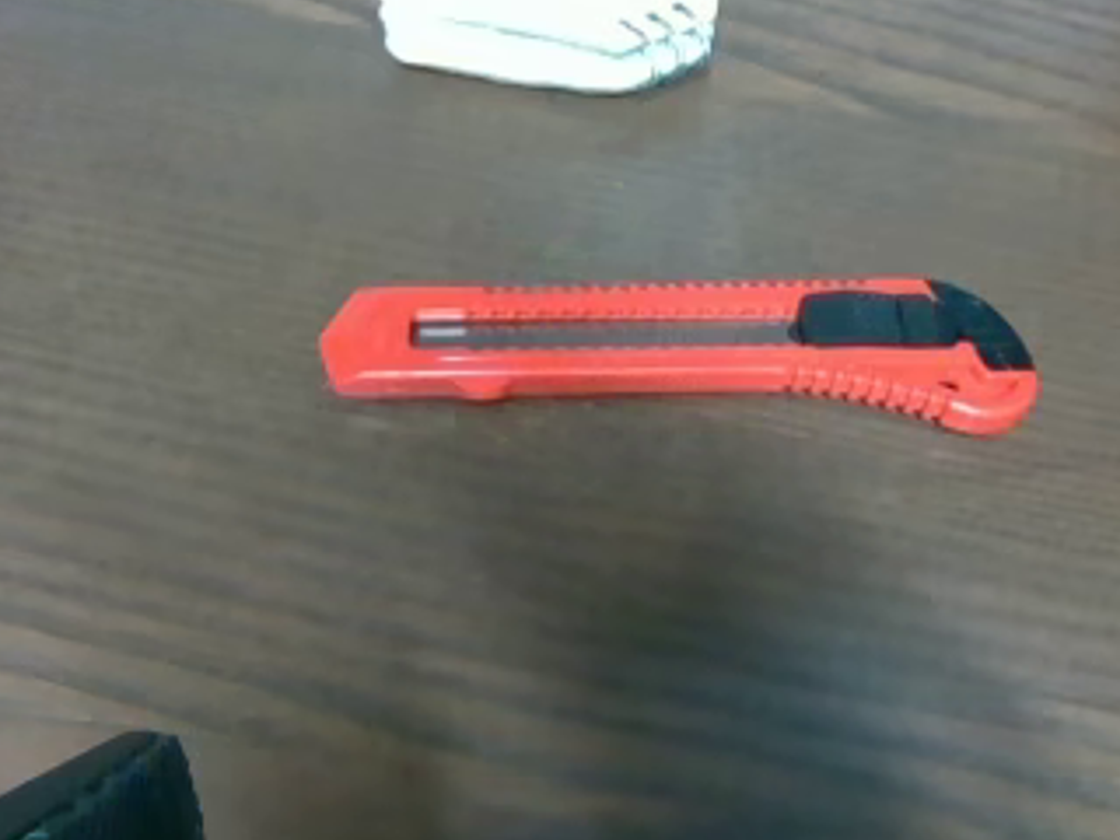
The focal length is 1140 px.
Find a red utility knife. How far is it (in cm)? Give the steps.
Position in the image: (897, 344)
Edge pixels: (335, 320), (1030, 360)
Size in pixels = √((1030 - 335)² + (360 - 320)²) = 696 px
Real size ≈ 14.4 cm
Depth = focal length × real size / size in pixels = 1140 × 14.4 / 696 = 23.6 cm
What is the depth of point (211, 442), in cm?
21.7
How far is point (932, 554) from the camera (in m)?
0.226
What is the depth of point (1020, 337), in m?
0.246
